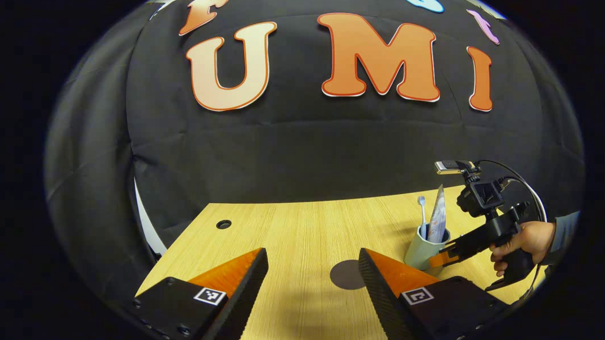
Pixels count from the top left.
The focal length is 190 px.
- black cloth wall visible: Yes
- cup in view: Yes
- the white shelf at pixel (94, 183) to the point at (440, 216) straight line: Not found
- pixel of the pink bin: No pink bin visible
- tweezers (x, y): Not in this picture
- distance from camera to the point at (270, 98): 50.1 centimeters
